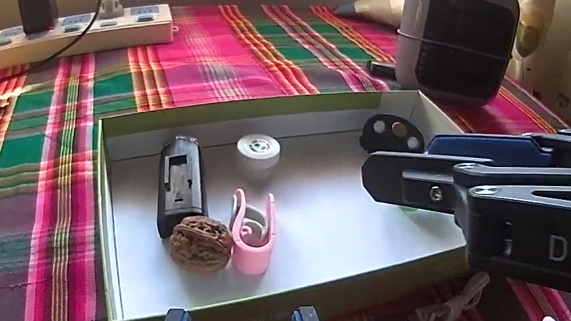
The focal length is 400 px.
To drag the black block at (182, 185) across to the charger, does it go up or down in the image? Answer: up
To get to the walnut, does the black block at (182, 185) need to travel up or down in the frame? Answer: down
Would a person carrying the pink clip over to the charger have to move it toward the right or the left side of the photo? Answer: left
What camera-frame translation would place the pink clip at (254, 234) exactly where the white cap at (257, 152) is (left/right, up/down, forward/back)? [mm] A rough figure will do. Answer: right 3 / up 48 / forward 33
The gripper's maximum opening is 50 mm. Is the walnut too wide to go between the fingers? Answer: Nope
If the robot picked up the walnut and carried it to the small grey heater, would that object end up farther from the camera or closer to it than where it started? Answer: farther
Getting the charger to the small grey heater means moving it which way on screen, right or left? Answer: right
